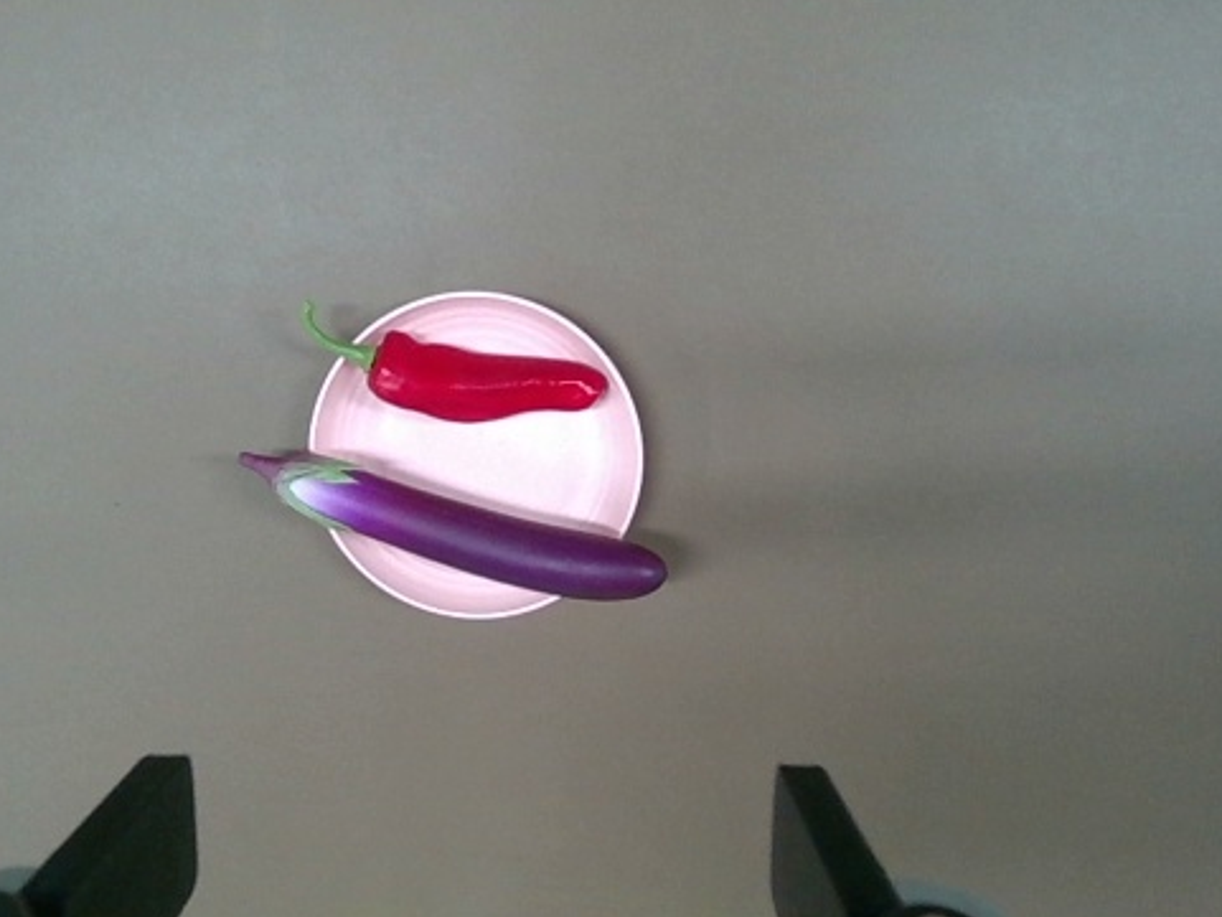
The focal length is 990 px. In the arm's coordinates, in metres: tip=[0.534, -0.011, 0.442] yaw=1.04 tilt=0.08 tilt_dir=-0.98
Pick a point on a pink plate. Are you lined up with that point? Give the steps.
Pink plate: at (547, 466)
Going straight down, the gripper lands at: (554, 439)
Gap right in the image ≈ -0.004 m
Gap up in the image ≈ -0.016 m
Image right, in the arm's axes = (cos(yaw), sin(yaw)) = (cos(1.04), sin(1.04)) = (0.506, 0.862)
Image up, in the arm's axes = (-sin(yaw), cos(yaw)) = (-0.862, 0.506)
Move = gap right × image right + gap up × image up = -0.004 × (0.506, 0.862) + (-0.016) × (-0.862, 0.506) = (0.012, -0.012) m
New position = tip + move = (0.534, -0.011) + (0.012, -0.012) = (0.546, -0.023) m
Length of the move = √(0.012² + (-0.012)²) = 0.017 m
Lined up (within 0.02 m)? 0.017 < 0.02, so yes
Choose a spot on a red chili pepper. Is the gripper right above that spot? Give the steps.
Red chili pepper: at (445, 382)
Going straight down, the gripper lands at: (554, 439)
Gap right in the image ≈ -0.059 m
Gap up in the image ≈ 0.039 m
Image right, in the arm's axes = (cos(yaw), sin(yaw)) = (cos(1.04), sin(1.04)) = (0.506, 0.862)
Image up, in the arm's axes = (-sin(yaw), cos(yaw)) = (-0.862, 0.506)
Move = gap right × image right + gap up × image up = -0.059 × (0.506, 0.862) + 0.039 × (-0.862, 0.506) = (-0.063, -0.031) m
New position = tip + move = (0.534, -0.011) + (-0.063, -0.031) = (0.471, -0.042) m
Length of the move = √((-0.063)² + (-0.031)²) = 0.070 m
Lined up (within 0.02 m)? 0.070 ≥ 0.02, so no
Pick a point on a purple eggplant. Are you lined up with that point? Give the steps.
Purple eggplant: at (501, 547)
Going straight down, the gripper lands at: (554, 439)
Gap right in the image ≈ -0.030 m
Gap up in the image ≈ -0.054 m
Image right, in the arm's axes = (cos(yaw), sin(yaw)) = (cos(1.04), sin(1.04)) = (0.506, 0.862)
Image up, in the arm's axes = (-sin(yaw), cos(yaw)) = (-0.862, 0.506)
Move = gap right × image right + gap up × image up = -0.030 × (0.506, 0.862) + (-0.054) × (-0.862, 0.506) = (0.031, -0.053) m
New position = tip + move = (0.534, -0.011) + (0.031, -0.053) = (0.565, -0.064) m
Length of the move = √(0.031² + (-0.053)²) = 0.061 m
Lined up (within 0.02 m)? 0.061 ≥ 0.02, so no
